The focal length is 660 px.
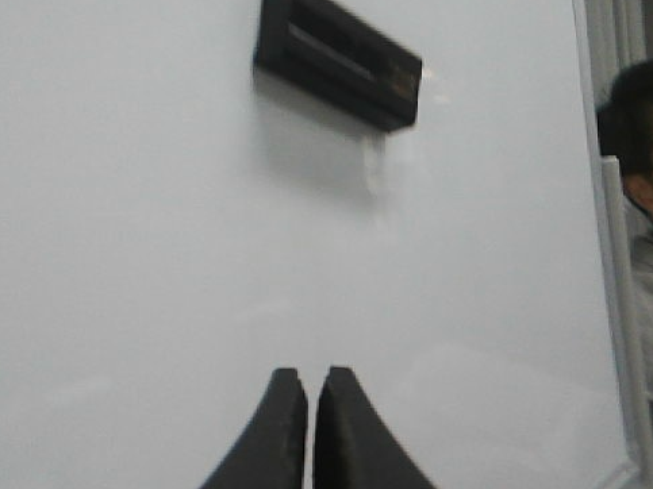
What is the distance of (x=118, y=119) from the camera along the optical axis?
1.010ft

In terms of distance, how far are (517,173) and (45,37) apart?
41.4cm

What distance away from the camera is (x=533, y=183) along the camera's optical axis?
0.60 meters

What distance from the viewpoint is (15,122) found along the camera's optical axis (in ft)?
0.90

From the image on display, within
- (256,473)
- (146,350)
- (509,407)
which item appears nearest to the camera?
(256,473)

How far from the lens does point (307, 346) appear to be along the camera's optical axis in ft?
1.32

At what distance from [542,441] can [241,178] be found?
1.297 feet

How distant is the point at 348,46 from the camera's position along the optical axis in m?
0.39

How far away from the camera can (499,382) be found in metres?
0.55

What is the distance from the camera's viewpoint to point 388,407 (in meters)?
0.45

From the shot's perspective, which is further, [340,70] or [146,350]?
[340,70]

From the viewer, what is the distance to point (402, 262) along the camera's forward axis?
0.47 m

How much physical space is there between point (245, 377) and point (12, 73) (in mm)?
193

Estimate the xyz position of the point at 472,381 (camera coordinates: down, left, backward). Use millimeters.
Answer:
(106, -113, -524)

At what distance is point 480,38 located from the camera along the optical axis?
0.55 meters

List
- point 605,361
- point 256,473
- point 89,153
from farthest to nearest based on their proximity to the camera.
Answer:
point 605,361 → point 89,153 → point 256,473

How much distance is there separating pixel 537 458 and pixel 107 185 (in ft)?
1.50

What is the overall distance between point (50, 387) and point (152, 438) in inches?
2.36

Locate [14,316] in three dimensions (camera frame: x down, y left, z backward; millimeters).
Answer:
(30, 131, -280)

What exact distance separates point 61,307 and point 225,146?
0.12 m

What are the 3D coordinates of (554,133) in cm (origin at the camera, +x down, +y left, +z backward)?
(-10.5, -21.4, -63.1)

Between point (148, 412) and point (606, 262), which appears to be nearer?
point (148, 412)

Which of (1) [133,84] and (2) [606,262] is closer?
(1) [133,84]
